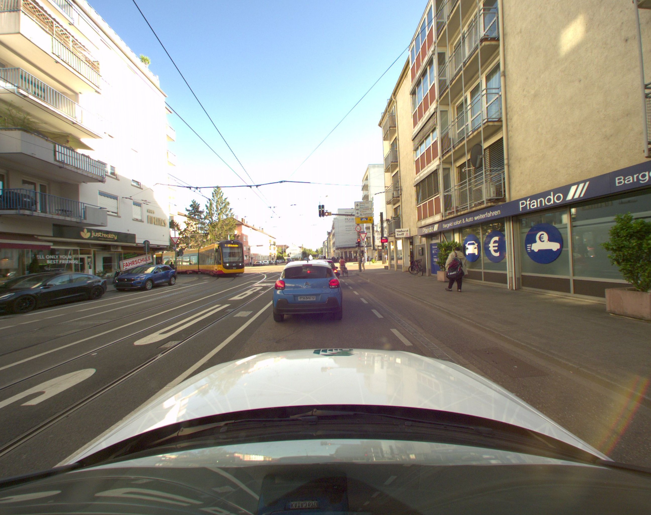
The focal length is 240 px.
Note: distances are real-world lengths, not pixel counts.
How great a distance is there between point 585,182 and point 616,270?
6.98ft

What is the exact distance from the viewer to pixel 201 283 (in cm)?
1737

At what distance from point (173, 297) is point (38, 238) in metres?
9.19

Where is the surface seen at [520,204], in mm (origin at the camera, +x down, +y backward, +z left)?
(-1531, -7298, -5704)

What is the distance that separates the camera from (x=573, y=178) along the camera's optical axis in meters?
6.22

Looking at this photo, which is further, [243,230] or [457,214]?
[243,230]

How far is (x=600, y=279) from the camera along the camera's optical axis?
5.76 m

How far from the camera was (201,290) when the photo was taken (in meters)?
12.8

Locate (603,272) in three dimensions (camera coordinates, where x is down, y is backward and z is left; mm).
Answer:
(385, -5791, -6494)

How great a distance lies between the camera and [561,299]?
6317mm

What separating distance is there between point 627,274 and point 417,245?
12053 mm

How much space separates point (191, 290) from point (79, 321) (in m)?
6.35

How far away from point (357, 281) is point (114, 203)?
18.6 metres

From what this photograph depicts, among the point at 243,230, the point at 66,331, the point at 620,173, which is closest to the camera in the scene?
the point at 620,173

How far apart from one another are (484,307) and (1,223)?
2029 cm

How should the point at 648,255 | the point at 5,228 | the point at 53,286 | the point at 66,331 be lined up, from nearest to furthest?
the point at 648,255, the point at 66,331, the point at 53,286, the point at 5,228

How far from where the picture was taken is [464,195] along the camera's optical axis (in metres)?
9.87

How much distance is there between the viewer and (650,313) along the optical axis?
428 cm

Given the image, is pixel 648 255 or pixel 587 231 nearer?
pixel 648 255

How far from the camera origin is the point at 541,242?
7.30 metres

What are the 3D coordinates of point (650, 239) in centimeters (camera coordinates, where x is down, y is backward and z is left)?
(-30, -442, -581)

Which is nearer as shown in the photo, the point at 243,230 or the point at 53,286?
the point at 53,286

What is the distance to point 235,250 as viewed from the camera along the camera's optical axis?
23359 millimetres
